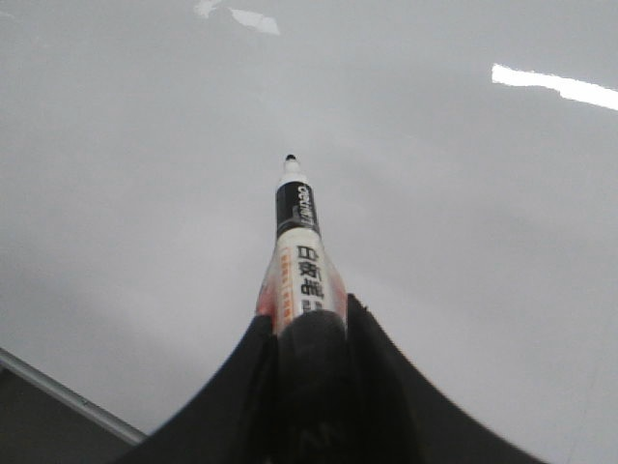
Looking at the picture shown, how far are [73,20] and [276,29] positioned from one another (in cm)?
16.0

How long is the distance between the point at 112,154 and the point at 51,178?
0.227ft

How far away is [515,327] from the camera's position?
27.5 centimetres

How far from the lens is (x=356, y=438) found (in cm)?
6.6

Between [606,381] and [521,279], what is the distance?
0.070 metres

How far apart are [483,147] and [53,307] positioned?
0.381 metres

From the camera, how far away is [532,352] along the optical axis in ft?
0.900

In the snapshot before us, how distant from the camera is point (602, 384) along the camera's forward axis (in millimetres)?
262

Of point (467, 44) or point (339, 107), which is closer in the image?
point (467, 44)

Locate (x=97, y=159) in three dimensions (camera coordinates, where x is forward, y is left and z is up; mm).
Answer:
(369, 161, 47)

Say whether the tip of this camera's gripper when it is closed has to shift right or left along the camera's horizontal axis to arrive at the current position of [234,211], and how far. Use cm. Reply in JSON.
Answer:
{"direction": "left", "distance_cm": 5.4}

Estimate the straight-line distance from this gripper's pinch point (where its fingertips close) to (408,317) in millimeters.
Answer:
197

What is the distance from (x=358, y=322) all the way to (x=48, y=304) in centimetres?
40.9

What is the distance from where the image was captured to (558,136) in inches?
9.73

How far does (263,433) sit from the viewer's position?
0.067m

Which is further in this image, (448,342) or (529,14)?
(448,342)

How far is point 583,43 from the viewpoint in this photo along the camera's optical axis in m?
0.234

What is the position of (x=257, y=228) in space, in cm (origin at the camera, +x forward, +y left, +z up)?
(33.1, 3.4, -0.5)

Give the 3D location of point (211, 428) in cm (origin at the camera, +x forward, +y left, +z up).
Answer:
(7.1, 1.4, -3.1)

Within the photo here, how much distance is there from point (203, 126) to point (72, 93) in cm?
11.5

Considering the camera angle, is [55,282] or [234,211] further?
[55,282]

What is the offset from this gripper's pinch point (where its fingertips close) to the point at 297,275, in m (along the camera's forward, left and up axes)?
(0.001, 0.005, 0.019)

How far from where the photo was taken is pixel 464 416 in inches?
2.82

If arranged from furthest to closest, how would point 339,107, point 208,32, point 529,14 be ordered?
1. point 208,32
2. point 339,107
3. point 529,14

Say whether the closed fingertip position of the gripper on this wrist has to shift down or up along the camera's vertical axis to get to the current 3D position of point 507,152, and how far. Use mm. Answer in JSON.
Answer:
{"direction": "up", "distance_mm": 69}

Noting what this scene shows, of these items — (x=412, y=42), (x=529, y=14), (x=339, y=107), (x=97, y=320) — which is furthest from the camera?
(x=97, y=320)

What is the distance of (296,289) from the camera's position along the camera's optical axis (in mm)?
114
